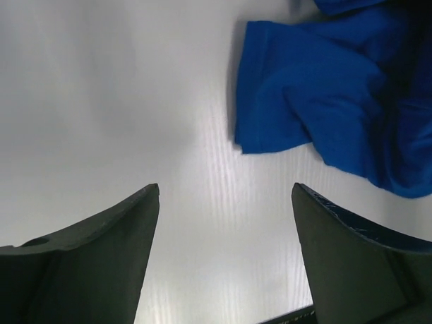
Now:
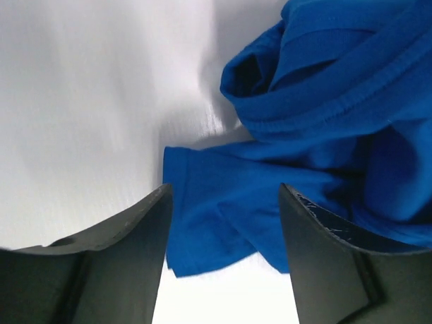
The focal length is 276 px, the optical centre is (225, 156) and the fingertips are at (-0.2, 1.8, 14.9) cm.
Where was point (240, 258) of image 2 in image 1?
[296, 145]
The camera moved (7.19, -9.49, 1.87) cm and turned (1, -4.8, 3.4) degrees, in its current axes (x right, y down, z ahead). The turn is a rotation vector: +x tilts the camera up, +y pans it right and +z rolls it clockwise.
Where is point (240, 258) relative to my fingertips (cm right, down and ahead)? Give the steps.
Same point in image 1: (296, 145)
Lens distortion: small
Corrected for the turn = (296, 145) rotated by (-1, 4.8, -3.4) degrees = (321, 145)
Shift in y = 145 - 258 = -113 px
Pixels from centre = 145 - 156 = -11 px
Depth = (focal length × move down - pixels from centre × move ahead) / shift = (276 × (-9.49) - (-11) × 1.87) / (-113) = (-2619.24 - (-20.57)) / (-113) = -2598.67 / (-113) = 23.0 cm
Right of the camera = (x - centre x) × depth / focal length = (240 - 225) × 23.0 / 276 = 1.2 cm
Down from the camera = (y - centre y) × depth / focal length = (258 - 156) × 23.0 / 276 = 8.5 cm
Offset = (right, down, depth) - fingertips = (1.2, 8.5, 23.0) - (-0.2, 1.8, 14.9) = (1.4, 6.7, 8.1) cm
Between the fingers? no
